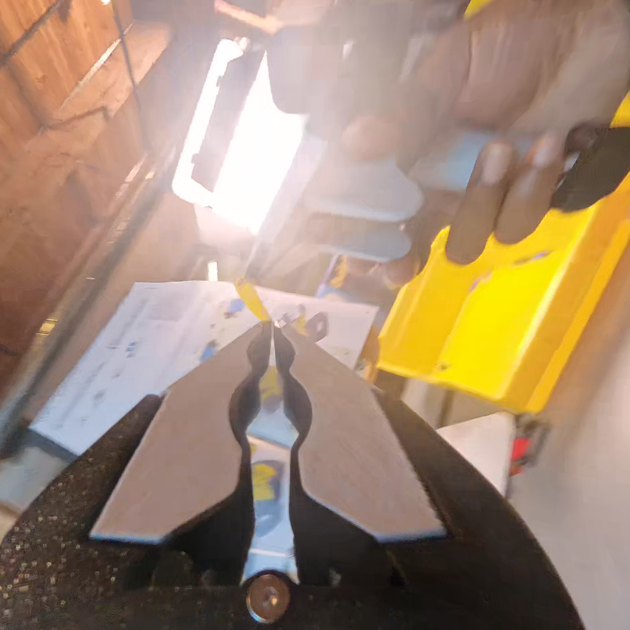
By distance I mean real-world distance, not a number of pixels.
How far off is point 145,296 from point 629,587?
2.047 feet

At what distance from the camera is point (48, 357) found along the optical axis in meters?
2.74

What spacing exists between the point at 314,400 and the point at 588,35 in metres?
0.19

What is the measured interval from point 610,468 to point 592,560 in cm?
6.4

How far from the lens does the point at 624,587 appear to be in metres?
0.22

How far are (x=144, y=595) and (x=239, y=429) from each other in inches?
1.65

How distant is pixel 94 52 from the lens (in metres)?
3.35

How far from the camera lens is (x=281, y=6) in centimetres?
435.8

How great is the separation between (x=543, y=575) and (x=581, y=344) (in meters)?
0.37

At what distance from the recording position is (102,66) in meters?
3.44

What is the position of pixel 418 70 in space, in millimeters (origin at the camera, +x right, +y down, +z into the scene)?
(42, -101, 181)

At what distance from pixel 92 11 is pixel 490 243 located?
406.8cm

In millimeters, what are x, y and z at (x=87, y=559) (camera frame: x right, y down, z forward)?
(-37, 40, 52)

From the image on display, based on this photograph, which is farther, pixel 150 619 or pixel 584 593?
pixel 584 593

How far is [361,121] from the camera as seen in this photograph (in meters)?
0.17

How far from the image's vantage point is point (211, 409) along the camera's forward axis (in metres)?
0.09

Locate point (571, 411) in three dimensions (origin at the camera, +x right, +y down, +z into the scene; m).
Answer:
(0.215, 0.088, 0.330)

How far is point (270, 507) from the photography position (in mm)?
319

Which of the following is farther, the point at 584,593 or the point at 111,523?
the point at 584,593

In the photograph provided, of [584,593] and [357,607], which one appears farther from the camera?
[584,593]

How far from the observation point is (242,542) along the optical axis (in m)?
0.07
